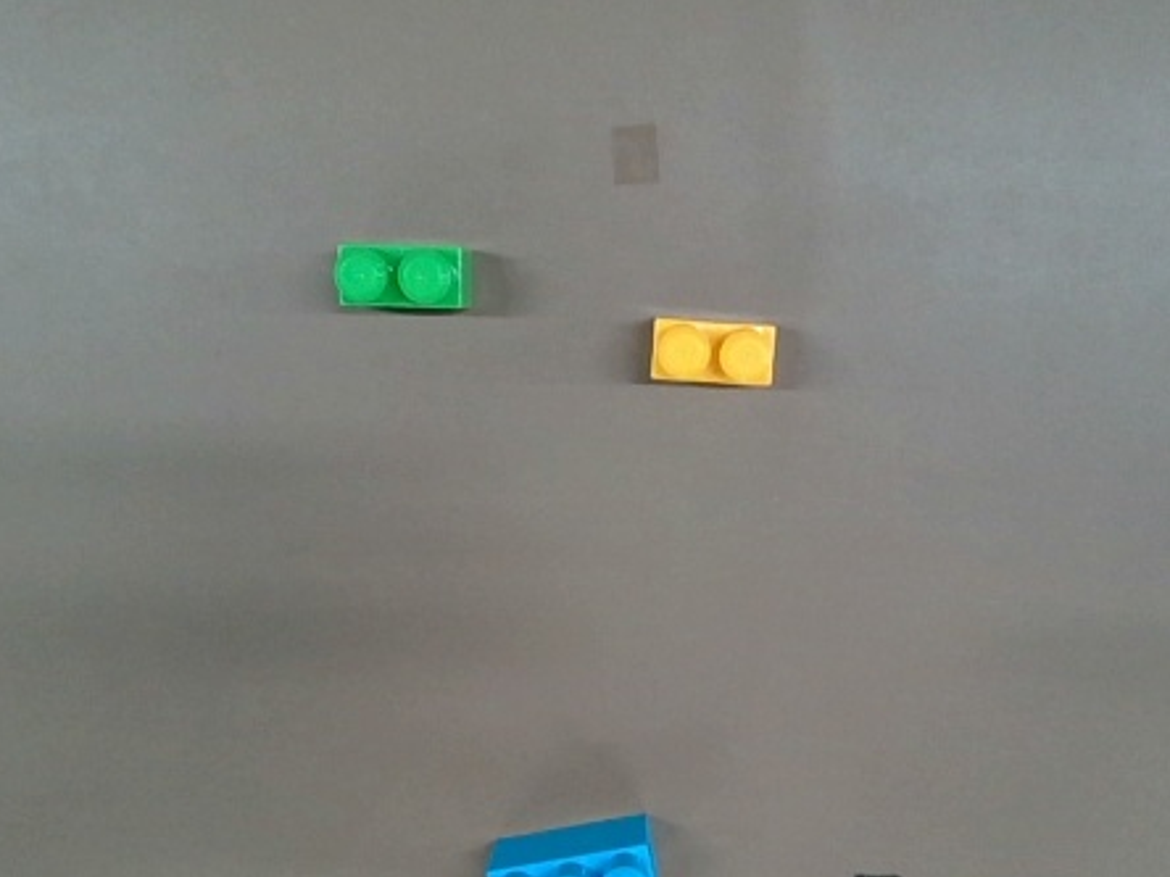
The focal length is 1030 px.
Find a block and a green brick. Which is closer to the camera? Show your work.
Block: at (567, 870), depth ≈ 58.5 cm
Green brick: at (415, 277), depth ≈ 50.3 cm
Comparison: 50.3 < 58.5
Closer: green brick
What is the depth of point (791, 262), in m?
0.550
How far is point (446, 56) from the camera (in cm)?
53.0
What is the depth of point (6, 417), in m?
0.570
